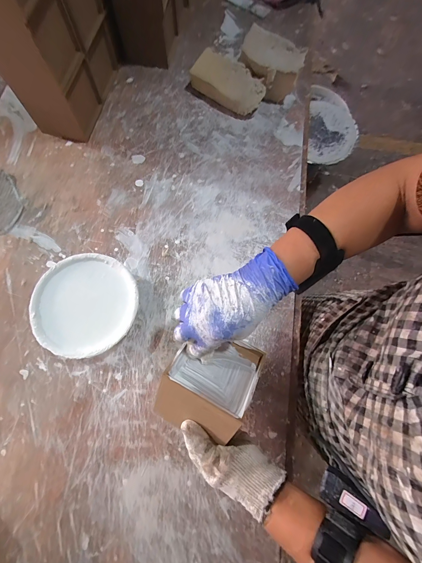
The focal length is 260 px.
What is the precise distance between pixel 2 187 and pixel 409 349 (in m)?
0.725

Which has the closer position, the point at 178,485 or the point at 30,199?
the point at 178,485

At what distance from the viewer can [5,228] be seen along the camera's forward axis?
0.522m

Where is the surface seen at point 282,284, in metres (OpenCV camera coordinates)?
(0.079, 0.003, 0.289)

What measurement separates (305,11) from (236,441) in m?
1.036

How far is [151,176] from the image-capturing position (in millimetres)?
575

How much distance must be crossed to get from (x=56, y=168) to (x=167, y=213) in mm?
267

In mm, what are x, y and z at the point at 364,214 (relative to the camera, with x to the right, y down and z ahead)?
(165, -72, 279)

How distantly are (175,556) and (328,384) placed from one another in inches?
13.84

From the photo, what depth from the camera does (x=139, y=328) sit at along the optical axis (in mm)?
485

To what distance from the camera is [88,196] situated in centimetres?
55.9

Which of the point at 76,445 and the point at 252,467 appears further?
the point at 76,445

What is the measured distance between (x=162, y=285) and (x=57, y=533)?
16.35 inches

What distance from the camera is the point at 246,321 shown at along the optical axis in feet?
0.961

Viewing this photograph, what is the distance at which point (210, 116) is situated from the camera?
2.041ft

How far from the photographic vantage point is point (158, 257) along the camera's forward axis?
52.1cm

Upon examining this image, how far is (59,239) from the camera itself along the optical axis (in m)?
0.530

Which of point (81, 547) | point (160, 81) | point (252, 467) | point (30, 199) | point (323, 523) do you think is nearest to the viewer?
point (323, 523)

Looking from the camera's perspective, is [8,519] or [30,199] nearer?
[8,519]

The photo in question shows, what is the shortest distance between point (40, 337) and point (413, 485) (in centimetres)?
48.1

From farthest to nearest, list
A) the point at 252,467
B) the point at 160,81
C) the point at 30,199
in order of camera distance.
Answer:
the point at 160,81
the point at 30,199
the point at 252,467

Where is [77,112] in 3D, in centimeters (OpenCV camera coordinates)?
(-27.0, -34.1, 52.6)

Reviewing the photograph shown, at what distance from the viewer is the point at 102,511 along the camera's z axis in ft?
1.334
